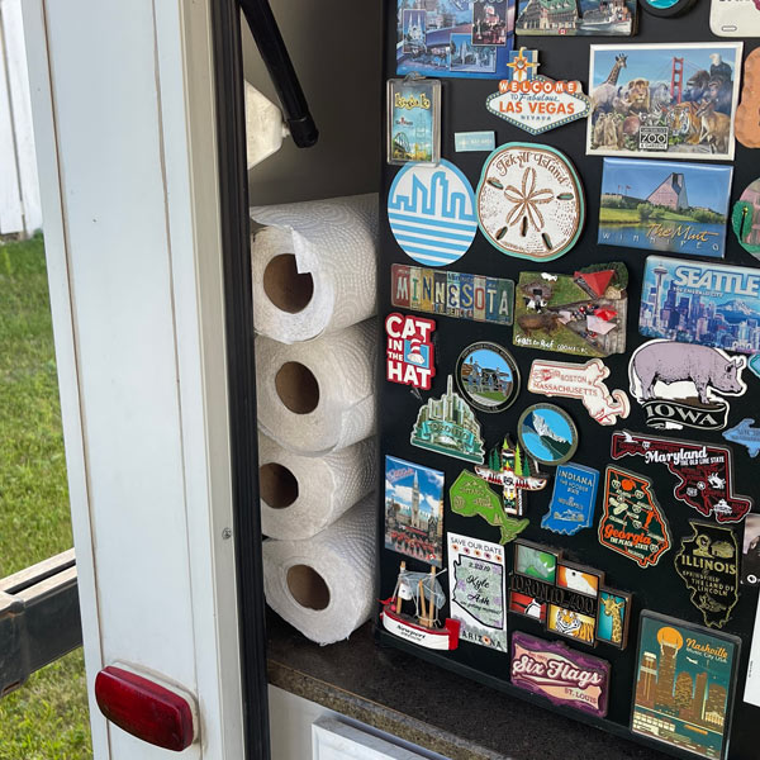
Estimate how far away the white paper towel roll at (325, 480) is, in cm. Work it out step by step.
Endpoints: (258, 483), (376, 483)
Real span ~ 13.4 cm
Span in the image = 376 - 258 = 118 px
Focal length ~ 990 px
Distance from the camera = focal length * real span / span in the image = 990 * 13.4 / 118 = 112.4 cm
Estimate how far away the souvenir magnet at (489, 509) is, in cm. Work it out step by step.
Endpoints: (451, 485), (520, 533)
Real span ~ 8.3 cm
Span in the image = sqrt((520 - 451)**2 + (533 - 485)**2) = 84 px
Distance from the camera = focal length * real span / span in the image = 990 * 8.3 / 84 = 97.8 cm
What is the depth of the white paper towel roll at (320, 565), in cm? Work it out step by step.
Endpoints: (347, 511), (347, 638)
Real span ~ 14.6 cm
Span in the image = 638 - 511 = 127 px
Distance from the camera = focal length * real span / span in the image = 990 * 14.6 / 127 = 113.8 cm
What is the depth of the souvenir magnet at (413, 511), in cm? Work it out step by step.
Endpoints: (413, 463), (413, 559)
Real span ~ 10.0 cm
Span in the image = 559 - 463 = 96 px
Distance from the camera = focal length * real span / span in the image = 990 * 10.0 / 96 = 103.1 cm
